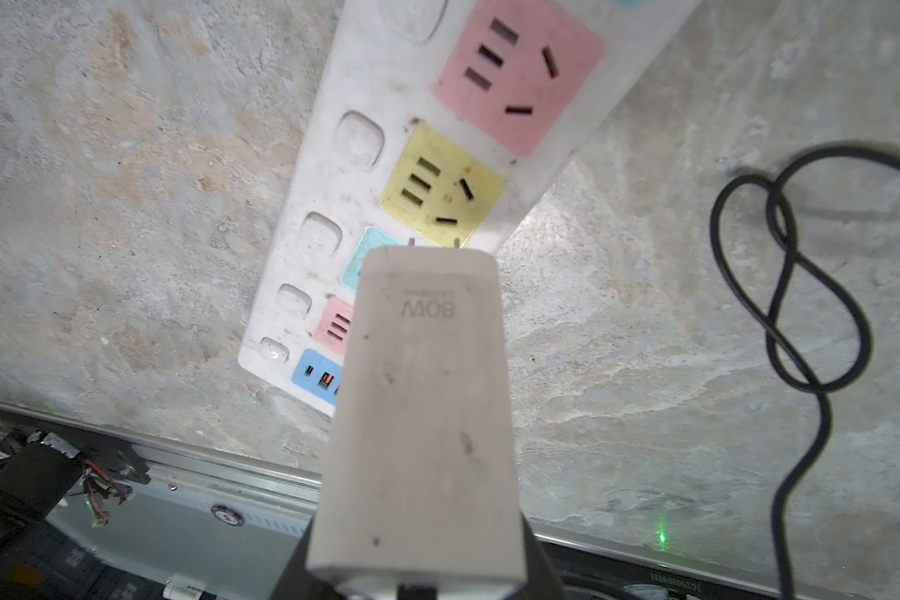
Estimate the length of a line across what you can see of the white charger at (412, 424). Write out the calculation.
Physical size ≈ 3.3 cm
Opposite edges: (333, 419), (512, 432)
Size in the image = √((512 - 333)² + (432 - 419)²) = 179 px
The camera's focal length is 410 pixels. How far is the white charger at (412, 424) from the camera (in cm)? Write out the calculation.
Distance from the camera = focal length × physical size / size in the image = 410 × 3.3 / 179 = 7.6 cm
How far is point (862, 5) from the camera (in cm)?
11.2
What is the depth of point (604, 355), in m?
0.206
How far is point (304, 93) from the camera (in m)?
0.166
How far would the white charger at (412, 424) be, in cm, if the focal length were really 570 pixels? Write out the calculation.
Distance from the camera = focal length × physical size / size in the image = 570 × 3.3 / 179 = 10.5 cm
